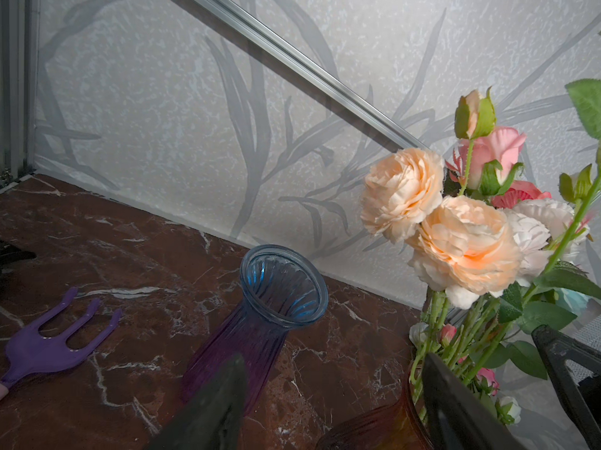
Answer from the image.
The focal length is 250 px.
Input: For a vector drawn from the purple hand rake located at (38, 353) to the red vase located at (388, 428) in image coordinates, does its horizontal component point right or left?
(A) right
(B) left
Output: A
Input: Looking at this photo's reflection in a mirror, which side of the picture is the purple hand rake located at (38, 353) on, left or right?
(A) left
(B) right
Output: B
